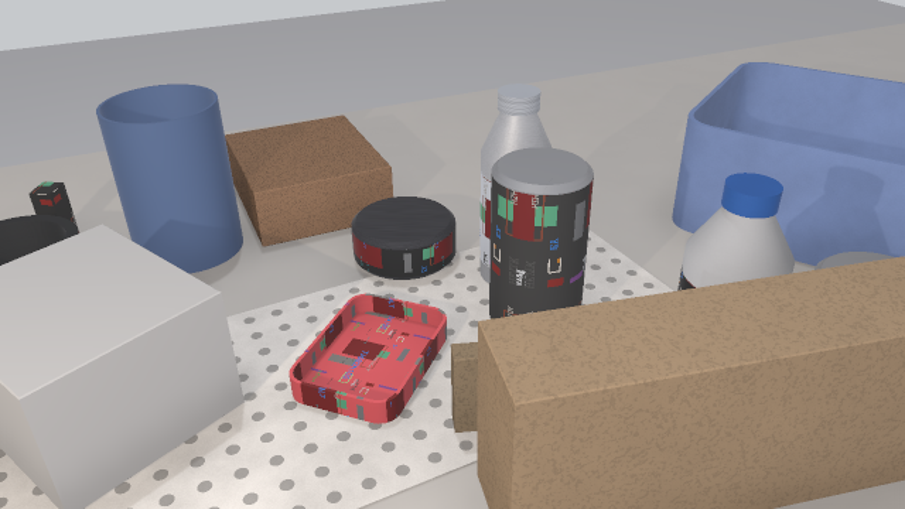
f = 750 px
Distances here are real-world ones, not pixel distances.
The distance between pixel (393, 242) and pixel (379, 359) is 10.6 cm.
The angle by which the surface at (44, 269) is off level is 0°.
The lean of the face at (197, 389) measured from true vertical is 0°.
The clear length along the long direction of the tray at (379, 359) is 10.0 cm.
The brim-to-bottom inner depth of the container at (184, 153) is 12.1 cm.
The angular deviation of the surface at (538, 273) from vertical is 0°.
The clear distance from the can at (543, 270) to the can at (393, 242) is 5.9 cm.
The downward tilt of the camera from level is 31°.
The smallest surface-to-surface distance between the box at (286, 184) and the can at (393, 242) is 2.4 cm.
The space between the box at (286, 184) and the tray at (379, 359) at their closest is 13.0 cm.
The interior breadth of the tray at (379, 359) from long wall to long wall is 7.0 cm.
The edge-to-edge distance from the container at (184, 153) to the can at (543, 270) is 22.8 cm.
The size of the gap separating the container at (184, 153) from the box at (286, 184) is 1.2 cm.
